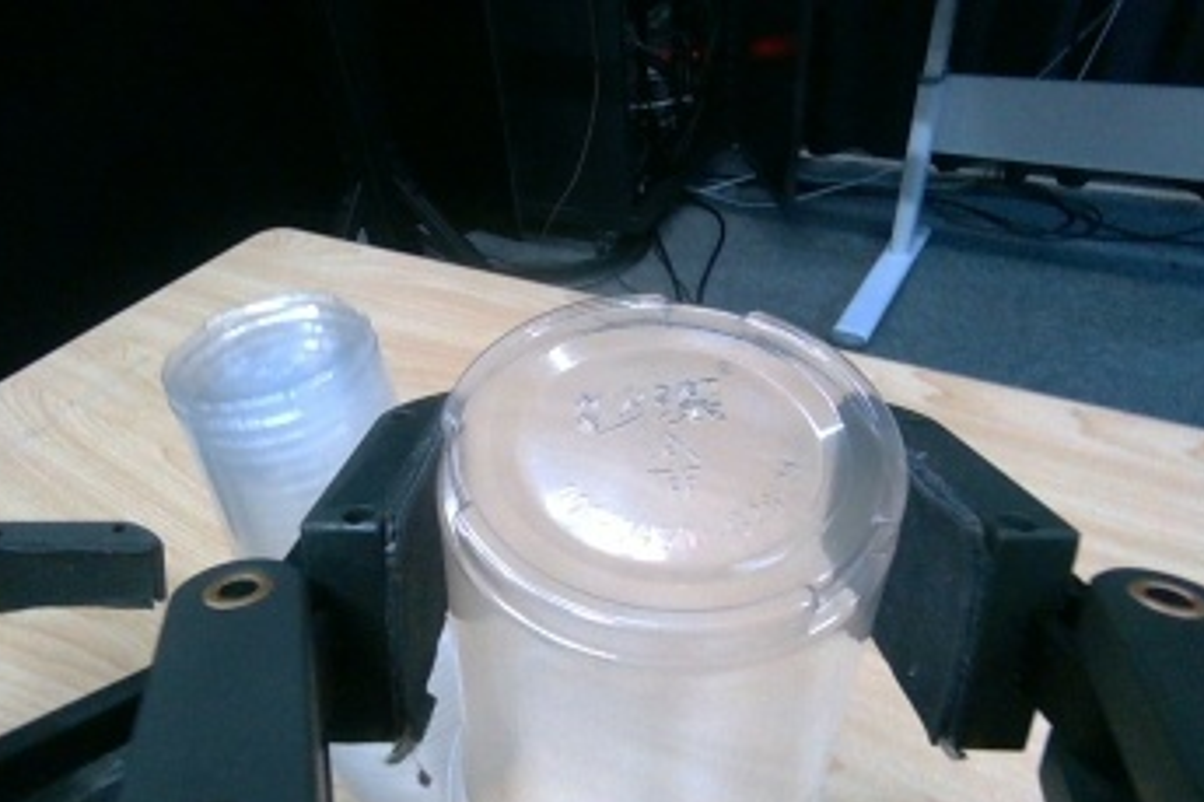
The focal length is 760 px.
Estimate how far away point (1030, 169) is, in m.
1.818
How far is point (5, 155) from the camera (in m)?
0.945
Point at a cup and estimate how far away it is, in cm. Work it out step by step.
Position in the image: (673, 481)
Endpoints: (449, 569), (887, 569)
Apparent size = 887 - 449 = 438 px
True size: about 4.4 cm
Depth = focal length * true size / apparent size = 760 * 4.4 / 438 = 7.6 cm
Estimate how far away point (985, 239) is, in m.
1.720
